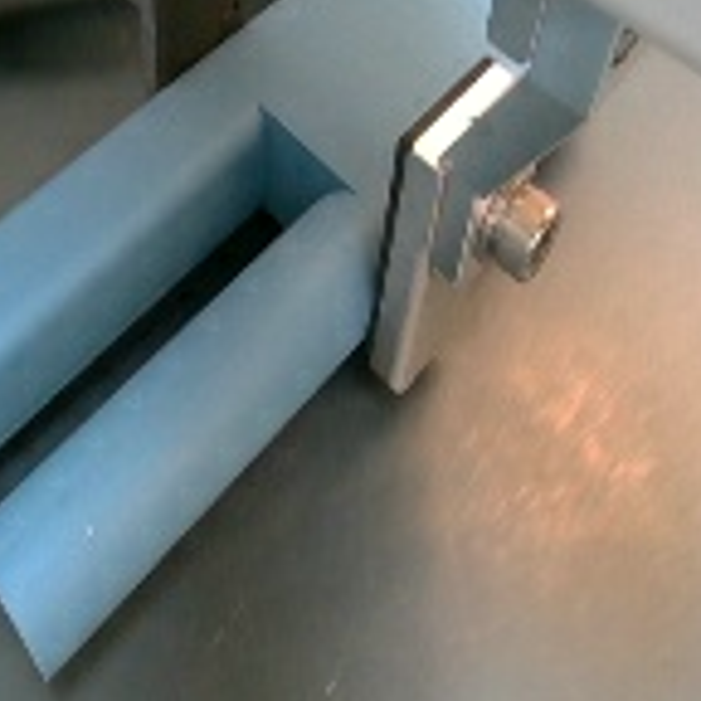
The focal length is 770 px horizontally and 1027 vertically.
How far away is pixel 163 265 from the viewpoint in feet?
0.48

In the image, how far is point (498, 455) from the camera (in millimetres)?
143

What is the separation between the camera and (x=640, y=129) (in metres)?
0.19

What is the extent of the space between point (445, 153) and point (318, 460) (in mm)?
48

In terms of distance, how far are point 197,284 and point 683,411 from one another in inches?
3.75

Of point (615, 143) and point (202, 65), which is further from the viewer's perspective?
point (615, 143)

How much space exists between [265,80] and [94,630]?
87mm

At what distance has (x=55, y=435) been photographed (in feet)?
0.44

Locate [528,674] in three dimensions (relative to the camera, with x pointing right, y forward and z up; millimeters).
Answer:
(28, 125, -39)

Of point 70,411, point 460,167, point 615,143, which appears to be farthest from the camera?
point 615,143

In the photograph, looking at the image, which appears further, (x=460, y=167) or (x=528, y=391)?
(x=528, y=391)

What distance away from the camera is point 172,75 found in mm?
161

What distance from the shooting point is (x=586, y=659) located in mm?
127

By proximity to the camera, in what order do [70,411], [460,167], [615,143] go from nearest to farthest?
[460,167] < [70,411] < [615,143]

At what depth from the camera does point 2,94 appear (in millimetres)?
175

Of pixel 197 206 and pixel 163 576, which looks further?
pixel 197 206

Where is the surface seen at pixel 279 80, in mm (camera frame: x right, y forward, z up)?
(-15, 156, 41)

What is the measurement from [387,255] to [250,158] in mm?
38

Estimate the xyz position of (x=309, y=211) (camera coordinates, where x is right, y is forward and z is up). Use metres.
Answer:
(-0.008, 0.144, 0.019)

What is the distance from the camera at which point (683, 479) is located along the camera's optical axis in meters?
0.14

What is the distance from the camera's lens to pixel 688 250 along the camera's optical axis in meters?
0.17

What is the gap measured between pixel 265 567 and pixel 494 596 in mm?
38

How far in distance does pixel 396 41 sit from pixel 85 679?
0.11m
